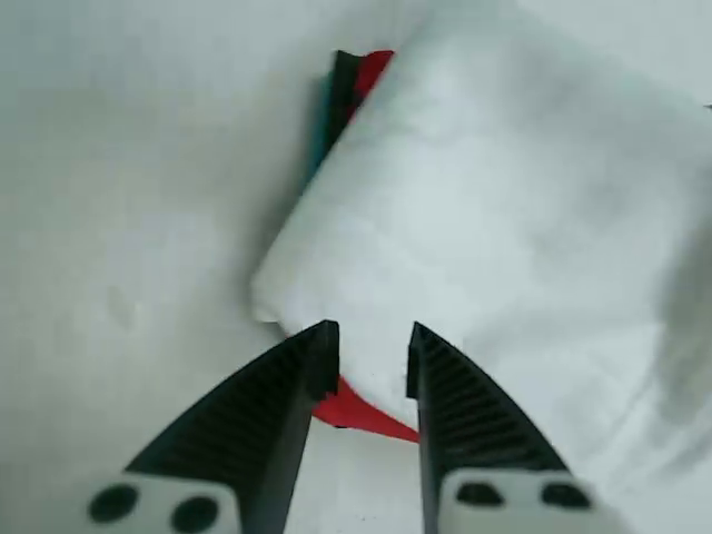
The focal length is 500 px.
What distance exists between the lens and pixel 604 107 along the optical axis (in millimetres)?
168

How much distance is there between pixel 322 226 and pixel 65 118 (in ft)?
0.47

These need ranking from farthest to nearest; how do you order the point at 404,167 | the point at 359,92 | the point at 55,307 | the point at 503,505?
1. the point at 55,307
2. the point at 359,92
3. the point at 404,167
4. the point at 503,505

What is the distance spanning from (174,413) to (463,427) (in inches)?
7.38

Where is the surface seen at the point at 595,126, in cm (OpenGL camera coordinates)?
(7.7, 4.7, -16.9)

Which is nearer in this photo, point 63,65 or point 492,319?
point 492,319

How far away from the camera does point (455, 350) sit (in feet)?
0.39

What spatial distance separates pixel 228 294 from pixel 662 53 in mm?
233

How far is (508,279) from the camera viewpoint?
0.550 feet

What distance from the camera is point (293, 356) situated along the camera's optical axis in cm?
11.7

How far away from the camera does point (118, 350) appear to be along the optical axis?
23.4 cm

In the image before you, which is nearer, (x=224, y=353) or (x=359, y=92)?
(x=359, y=92)

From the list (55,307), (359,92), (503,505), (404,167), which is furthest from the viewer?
(55,307)

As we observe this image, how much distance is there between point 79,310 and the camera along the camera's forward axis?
231mm

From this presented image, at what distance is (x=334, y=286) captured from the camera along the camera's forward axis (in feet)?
0.51

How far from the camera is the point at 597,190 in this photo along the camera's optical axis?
0.17m

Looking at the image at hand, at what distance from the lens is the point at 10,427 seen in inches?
9.26

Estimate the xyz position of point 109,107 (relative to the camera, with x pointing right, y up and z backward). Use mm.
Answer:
(-113, 70, -221)

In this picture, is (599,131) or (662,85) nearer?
(599,131)

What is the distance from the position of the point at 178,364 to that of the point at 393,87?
0.16m

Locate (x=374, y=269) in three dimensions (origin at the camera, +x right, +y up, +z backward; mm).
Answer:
(2, -1, -156)

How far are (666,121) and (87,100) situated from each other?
0.23 meters

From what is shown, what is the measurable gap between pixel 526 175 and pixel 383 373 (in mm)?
81
